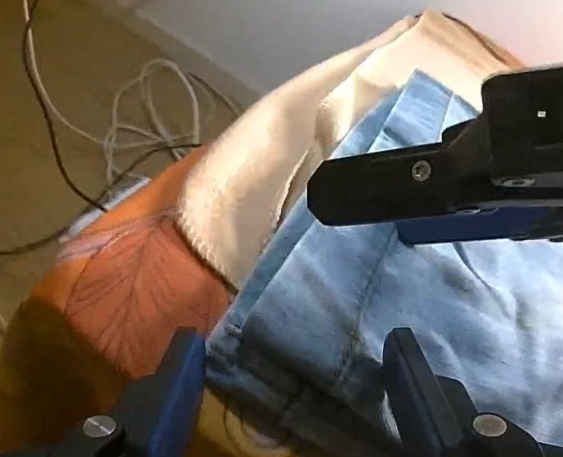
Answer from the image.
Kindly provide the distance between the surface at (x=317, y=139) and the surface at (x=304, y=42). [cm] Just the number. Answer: 58.0
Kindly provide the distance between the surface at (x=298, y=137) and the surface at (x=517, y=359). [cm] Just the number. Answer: 13.4
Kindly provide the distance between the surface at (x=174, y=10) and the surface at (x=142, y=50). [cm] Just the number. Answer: 9.8
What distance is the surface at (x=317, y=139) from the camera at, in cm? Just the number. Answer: 20.7
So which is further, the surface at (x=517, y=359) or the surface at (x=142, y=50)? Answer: surface at (x=142, y=50)
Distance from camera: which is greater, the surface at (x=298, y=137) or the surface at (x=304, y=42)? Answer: surface at (x=304, y=42)
